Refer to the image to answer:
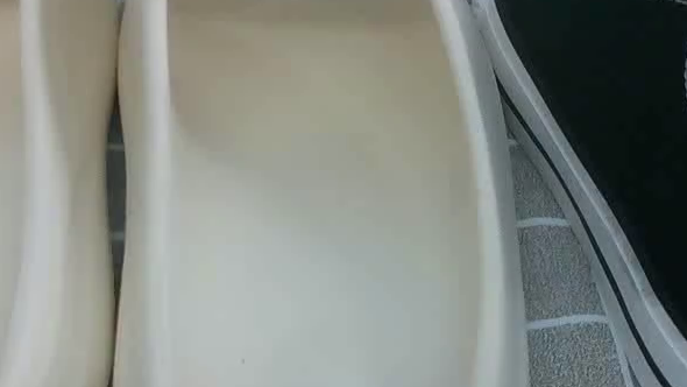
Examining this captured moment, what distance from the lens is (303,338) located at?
25.0 cm

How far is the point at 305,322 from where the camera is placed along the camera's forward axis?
0.25m

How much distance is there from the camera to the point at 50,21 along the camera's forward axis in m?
0.28

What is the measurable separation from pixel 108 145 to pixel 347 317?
10.4 cm

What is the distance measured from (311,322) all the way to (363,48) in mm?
101

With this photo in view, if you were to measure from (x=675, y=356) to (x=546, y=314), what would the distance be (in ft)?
0.13

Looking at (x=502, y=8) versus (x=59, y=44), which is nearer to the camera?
(x=59, y=44)

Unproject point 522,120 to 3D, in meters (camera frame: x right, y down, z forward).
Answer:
(0.056, -0.023, 0.327)

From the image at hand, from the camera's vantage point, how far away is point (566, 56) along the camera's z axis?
0.30 meters

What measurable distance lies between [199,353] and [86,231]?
47 mm

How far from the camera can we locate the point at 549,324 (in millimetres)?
273

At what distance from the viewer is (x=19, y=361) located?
223mm

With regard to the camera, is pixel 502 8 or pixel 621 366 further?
pixel 502 8

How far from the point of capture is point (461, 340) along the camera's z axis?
0.785 feet

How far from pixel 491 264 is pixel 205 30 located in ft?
0.42

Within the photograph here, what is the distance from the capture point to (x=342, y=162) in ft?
0.97

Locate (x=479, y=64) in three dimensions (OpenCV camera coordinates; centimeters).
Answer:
(3.5, -3.3, 27.6)

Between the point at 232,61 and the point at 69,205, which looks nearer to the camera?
the point at 69,205

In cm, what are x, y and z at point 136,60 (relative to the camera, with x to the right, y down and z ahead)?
(-5.1, -3.3, 27.0)

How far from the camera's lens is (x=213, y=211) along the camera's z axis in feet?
0.89

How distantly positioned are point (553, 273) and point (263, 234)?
0.265 ft
